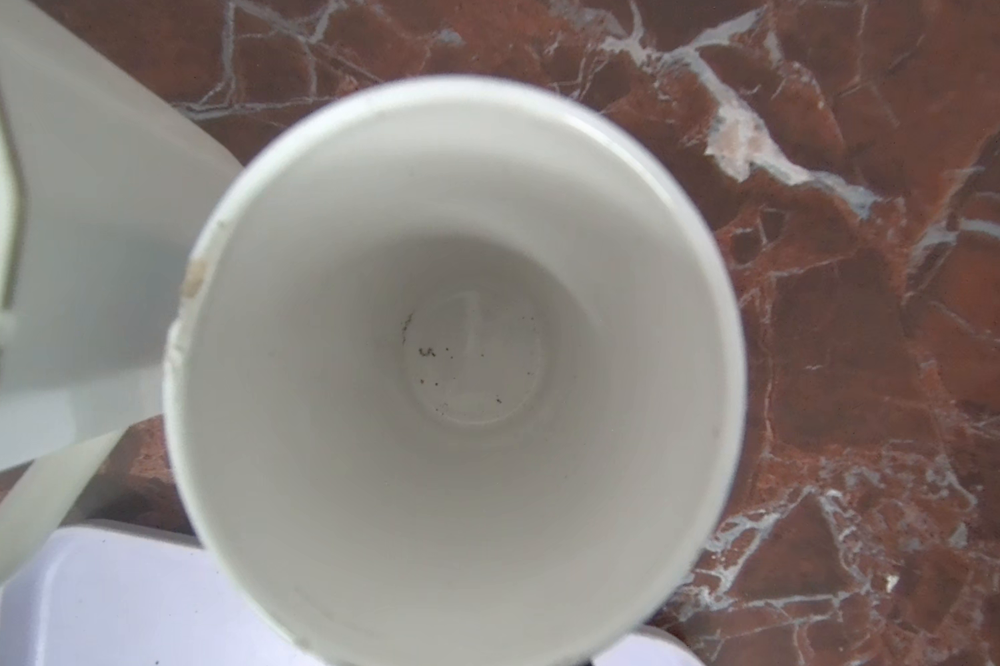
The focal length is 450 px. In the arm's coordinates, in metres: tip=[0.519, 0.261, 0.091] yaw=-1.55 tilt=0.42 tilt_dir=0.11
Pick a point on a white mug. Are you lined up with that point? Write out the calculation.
White mug: pixel (42, 184)
Spot straight below the gripper: (479, 623)
Error right in the picture ≈ -0.053 m
Error up in the picture ≈ 0.074 m
Picture right, in the arm's axes = (cos(yaw), sin(yaw)) = (cos(-1.55), sin(-1.55)) = (0.021, -1.000)
Picture up, in the arm's axes = (-sin(yaw), cos(yaw)) = (1.000, 0.021)
Move = error right × picture right + error up × picture up = -0.053 × (0.021, -1.000) + 0.074 × (1.000, 0.021) = (0.073, 0.055) m
New position = tip + move = (0.519, 0.261) + (0.073, 0.055) = (0.592, 0.316) m
Length of the move = √(0.073² + 0.055²) = 0.091 m
Lined up (within 0.02 m)? 0.091 ≥ 0.02, so no
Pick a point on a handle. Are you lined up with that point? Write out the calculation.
Handle: pixel (42, 497)
Spot straight below the gripper: (479, 623)
Error right in the picture ≈ -0.115 m
Error up in the picture ≈ 0.017 m
Picture right, in the arm's axes = (cos(yaw), sin(yaw)) = (cos(-1.55), sin(-1.55)) = (0.021, -1.000)
Picture up, in the arm's axes = (-sin(yaw), cos(yaw)) = (1.000, 0.021)
Move = error right × picture right + error up × picture up = -0.115 × (0.021, -1.000) + 0.017 × (1.000, 0.021) = (0.015, 0.115) m
New position = tip + move = (0.519, 0.261) + (0.015, 0.115) = (0.534, 0.376) m
Length of the move = √(0.015² + 0.115²) = 0.116 m
Lined up (within 0.02 m)? 0.116 ≥ 0.02, so no
